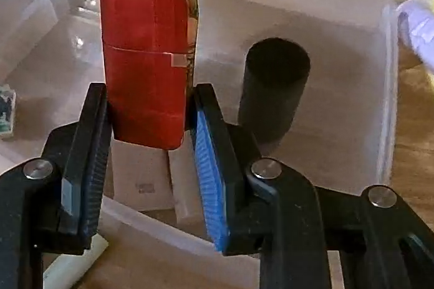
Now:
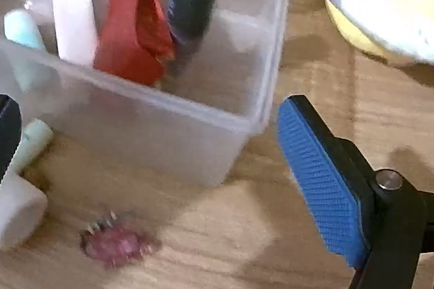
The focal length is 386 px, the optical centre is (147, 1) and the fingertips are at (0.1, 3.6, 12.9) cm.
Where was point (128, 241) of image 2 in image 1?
out of view
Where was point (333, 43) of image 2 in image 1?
[426, 111]
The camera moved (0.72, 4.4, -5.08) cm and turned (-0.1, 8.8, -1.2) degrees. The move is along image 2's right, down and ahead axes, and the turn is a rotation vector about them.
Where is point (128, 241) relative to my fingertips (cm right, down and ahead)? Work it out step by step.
Same point in image 1: out of view, so can't triangulate
Depth by eye ≈ 16.9 cm
Right of the camera ≈ -1.0 cm
Down from the camera ≈ 12.2 cm
Offset = (right, down, depth) - fingertips = (-1.0, 12.2, 16.9) - (0.1, 3.6, 12.9) = (-1.1, 8.6, 4.0) cm
Would the fingertips close on that exact spot? no
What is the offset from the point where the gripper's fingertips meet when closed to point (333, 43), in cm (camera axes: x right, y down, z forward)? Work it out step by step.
Same point in image 1: (426, 111)
Lens distortion: too large to triangulate
Depth by eye ≈ 28.3 cm
Right of the camera ≈ 15.0 cm
Down from the camera ≈ 3.3 cm
Offset = (right, down, depth) - fingertips = (15.0, 3.3, 28.3) - (0.1, 3.6, 12.9) = (14.9, -0.3, 15.4) cm
Would the fingertips close on that exact spot? no
